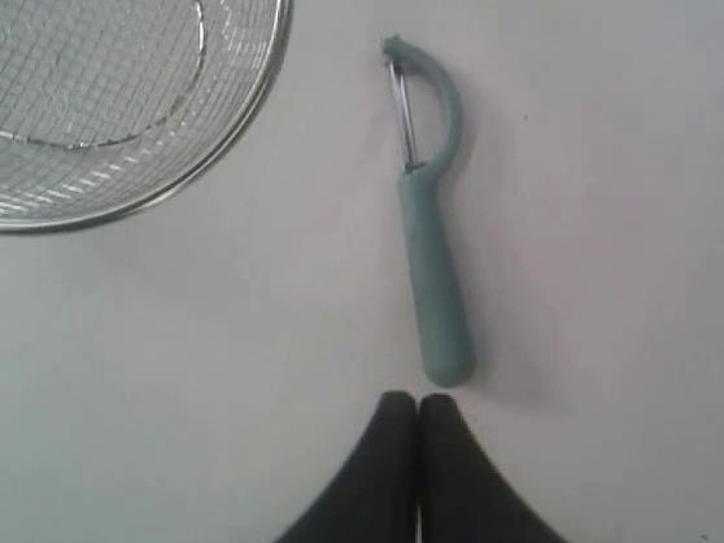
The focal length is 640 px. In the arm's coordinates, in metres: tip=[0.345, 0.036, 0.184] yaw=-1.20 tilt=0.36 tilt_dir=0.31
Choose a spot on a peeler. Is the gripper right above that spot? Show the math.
Peeler: at (448, 354)
Spot straight below the gripper: (397, 341)
Error right in the picture ~ 0.022 m
Error up in the picture ~ -0.004 m
Picture right, in the arm's axes = (cos(yaw), sin(yaw)) = (cos(-1.20), sin(-1.20)) = (0.362, -0.932)
Picture up, in the arm's axes = (-sin(yaw), cos(yaw)) = (0.932, 0.362)
Move = error right * picture right + error up * picture up = 0.022 * (0.362, -0.932) + (-0.004) * (0.932, 0.362) = (0.004, -0.022) m
Goal = tip + move = (0.345, 0.036) + (0.004, -0.022) = (0.349, 0.014) m
Length of the move = sqrt(0.004**2 + (-0.022)**2) = 0.022 m
Lined up (within 0.02 m)? 0.022 >= 0.02, so no
